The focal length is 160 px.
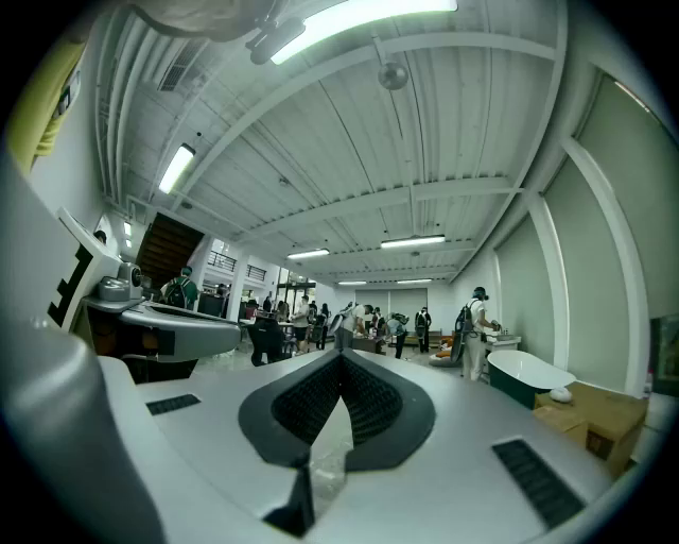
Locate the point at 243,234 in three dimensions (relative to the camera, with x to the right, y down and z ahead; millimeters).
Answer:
(-2372, -901, 3524)

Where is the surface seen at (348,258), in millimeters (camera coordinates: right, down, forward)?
(219, -351, 4494)

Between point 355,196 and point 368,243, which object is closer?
point 355,196

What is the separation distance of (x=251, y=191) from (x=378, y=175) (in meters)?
1.99

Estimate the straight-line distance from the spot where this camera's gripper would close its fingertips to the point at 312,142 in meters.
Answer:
2.08

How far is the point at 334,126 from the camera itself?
133.0 centimetres

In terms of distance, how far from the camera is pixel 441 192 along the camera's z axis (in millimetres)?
1800

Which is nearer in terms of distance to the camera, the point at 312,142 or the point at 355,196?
the point at 312,142

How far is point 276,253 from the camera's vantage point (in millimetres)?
4600

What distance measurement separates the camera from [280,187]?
2220 mm

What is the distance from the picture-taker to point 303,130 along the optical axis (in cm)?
136.4

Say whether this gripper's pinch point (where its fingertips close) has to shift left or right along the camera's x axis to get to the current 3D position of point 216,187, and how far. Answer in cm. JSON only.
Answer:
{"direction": "left", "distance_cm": 205.4}

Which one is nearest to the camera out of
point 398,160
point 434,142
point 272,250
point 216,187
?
point 434,142

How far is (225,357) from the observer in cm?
276.5

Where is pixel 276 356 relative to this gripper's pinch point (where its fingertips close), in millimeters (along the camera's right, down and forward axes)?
(-842, 1072, 1789)

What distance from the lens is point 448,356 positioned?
3239mm

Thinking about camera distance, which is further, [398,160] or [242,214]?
[242,214]

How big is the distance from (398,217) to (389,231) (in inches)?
19.00

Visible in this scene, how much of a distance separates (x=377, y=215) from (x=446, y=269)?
3445 millimetres

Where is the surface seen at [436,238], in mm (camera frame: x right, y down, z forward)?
(1721, -587, 2609)

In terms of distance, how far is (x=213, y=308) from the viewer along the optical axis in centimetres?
318.7

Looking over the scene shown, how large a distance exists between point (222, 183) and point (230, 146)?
0.80 meters

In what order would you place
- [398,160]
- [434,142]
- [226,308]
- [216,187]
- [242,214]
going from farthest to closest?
[226,308] → [242,214] → [216,187] → [398,160] → [434,142]

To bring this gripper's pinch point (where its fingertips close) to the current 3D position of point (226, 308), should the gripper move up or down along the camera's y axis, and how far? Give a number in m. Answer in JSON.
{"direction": "down", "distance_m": 0.936}

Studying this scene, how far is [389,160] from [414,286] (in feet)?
14.16

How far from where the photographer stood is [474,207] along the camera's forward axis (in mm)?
2143

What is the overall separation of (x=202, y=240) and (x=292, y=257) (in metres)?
2.47
